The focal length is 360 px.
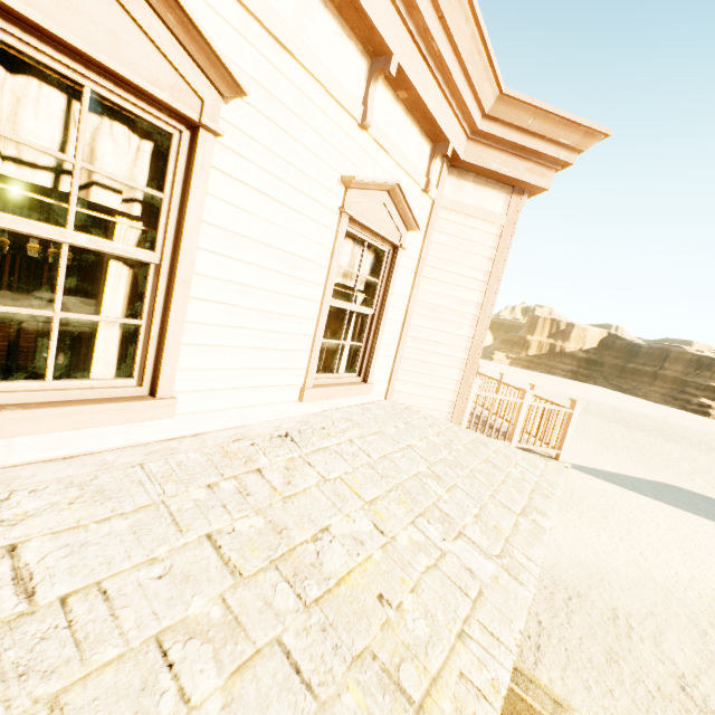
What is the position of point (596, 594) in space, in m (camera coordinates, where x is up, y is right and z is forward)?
(-5.46, 5.49, 8.23)

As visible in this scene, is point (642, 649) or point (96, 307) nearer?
point (96, 307)

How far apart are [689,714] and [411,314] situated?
25.9 ft

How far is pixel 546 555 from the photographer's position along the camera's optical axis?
30.7ft

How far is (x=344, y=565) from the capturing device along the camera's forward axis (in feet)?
7.02

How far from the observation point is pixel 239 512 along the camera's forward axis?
7.09 feet

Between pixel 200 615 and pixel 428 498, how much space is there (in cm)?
210

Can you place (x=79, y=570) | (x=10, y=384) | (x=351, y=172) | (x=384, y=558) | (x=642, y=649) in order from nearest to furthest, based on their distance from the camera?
(x=79, y=570), (x=10, y=384), (x=384, y=558), (x=351, y=172), (x=642, y=649)

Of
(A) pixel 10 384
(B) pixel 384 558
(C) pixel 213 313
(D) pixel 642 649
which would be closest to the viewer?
(A) pixel 10 384

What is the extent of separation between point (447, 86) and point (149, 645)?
489 centimetres

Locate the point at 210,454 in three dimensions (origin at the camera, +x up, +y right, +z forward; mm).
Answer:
(-677, -1030, 2506)

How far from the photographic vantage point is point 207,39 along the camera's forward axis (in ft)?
6.17

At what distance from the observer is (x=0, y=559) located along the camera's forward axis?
1.43 m

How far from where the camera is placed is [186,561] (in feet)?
5.76

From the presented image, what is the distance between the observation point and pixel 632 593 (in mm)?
8594

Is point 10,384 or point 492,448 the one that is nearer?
point 10,384

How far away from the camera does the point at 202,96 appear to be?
205cm

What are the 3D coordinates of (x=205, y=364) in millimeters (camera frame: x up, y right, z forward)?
(-52, -1086, 2545)

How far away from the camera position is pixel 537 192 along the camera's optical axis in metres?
4.93

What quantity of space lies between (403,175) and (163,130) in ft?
8.51

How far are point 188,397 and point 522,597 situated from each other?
2778 mm

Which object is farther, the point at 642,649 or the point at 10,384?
the point at 642,649

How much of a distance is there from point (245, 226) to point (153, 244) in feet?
1.96
